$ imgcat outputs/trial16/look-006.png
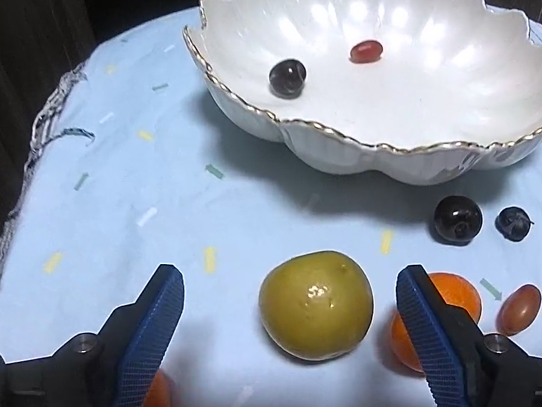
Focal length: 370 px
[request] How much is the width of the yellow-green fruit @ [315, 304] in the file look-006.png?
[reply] The yellow-green fruit @ [315, 304] in the file look-006.png: about 0.045 metres.
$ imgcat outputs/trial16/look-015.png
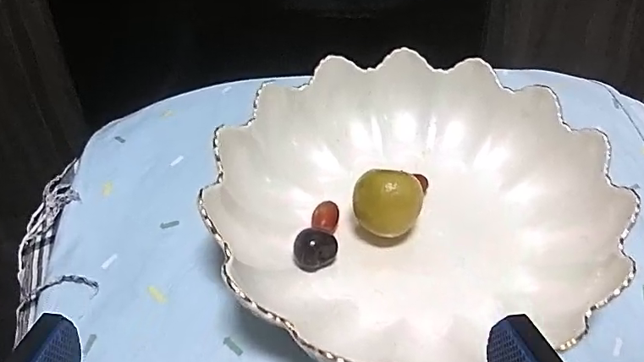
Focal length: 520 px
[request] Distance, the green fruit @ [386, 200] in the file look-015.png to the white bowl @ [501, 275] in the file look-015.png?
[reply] roughly 0.092 metres
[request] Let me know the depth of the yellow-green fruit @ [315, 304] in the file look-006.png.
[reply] Estimated at 0.128 metres.
